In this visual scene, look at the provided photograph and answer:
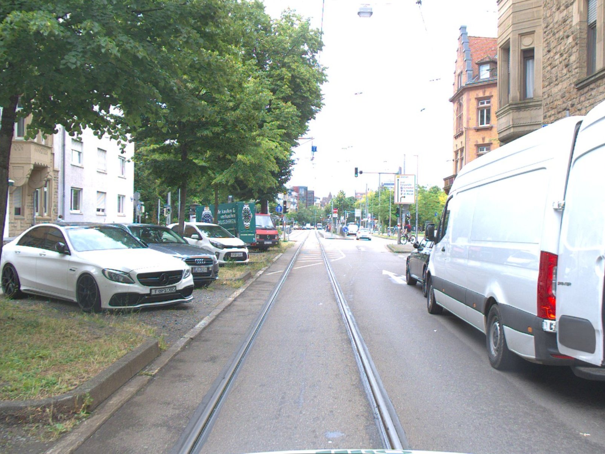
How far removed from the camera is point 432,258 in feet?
36.2

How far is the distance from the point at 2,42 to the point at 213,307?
6390 millimetres

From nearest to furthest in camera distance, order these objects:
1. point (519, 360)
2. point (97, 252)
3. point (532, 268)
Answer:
1. point (532, 268)
2. point (519, 360)
3. point (97, 252)

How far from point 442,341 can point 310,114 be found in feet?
88.3

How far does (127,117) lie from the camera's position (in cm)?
918

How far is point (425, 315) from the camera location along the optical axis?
1067 centimetres

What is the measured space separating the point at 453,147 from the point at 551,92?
3939 cm

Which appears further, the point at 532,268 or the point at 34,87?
the point at 34,87

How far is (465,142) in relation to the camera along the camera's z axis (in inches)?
2019

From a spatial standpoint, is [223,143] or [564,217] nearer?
[564,217]

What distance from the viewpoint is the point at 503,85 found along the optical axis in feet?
66.6

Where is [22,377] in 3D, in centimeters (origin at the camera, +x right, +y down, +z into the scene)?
(-239, 122, 533)

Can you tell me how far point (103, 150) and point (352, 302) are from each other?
36.0 metres

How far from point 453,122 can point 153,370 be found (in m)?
53.4

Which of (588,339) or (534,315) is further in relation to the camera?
(534,315)

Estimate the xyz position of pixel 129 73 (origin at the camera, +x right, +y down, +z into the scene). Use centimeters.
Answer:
(-204, -172, 730)

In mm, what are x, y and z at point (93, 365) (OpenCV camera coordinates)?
(-1999, 1260, 5960)

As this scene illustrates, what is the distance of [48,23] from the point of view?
206 inches

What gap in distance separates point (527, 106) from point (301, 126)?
1805 centimetres

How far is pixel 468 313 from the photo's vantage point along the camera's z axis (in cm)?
831

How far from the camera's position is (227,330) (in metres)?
8.89

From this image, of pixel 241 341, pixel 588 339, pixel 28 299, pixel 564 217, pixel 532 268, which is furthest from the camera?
pixel 28 299

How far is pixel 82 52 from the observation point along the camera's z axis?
596cm
